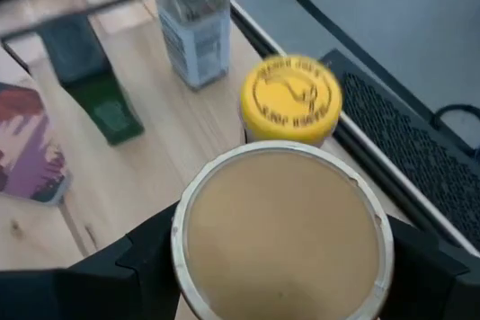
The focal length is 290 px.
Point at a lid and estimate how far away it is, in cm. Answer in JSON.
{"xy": [182, 261], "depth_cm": 7.3}
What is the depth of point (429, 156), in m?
0.629
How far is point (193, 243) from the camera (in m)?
0.077
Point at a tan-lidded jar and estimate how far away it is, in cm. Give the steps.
Pixel: (281, 238)
Edges: (171, 231), (391, 231)
Apparent size = 391 − 171 = 220 px
Physical size ≈ 5.9 cm
Distance from the camera = focal length × physical size ÷ apparent size = 290 × 5.9 ÷ 220 = 7.8 cm
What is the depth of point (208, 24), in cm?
20.4
